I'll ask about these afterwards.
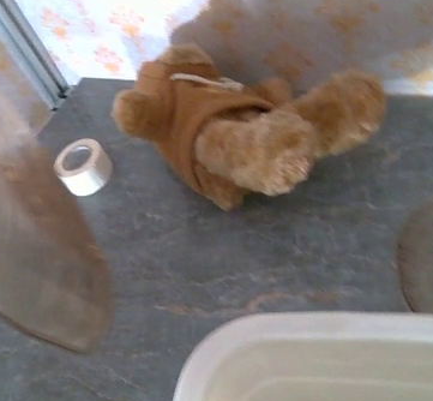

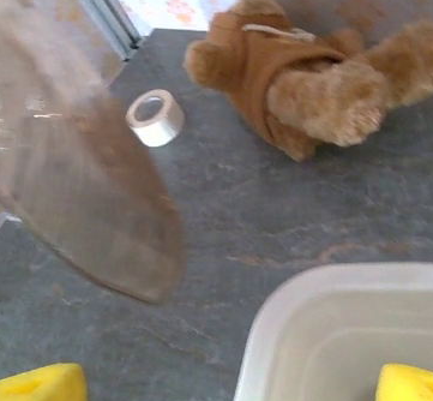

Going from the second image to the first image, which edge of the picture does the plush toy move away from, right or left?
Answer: Right
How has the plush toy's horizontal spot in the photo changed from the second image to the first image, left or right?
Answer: Left
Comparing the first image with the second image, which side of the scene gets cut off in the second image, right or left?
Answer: Right
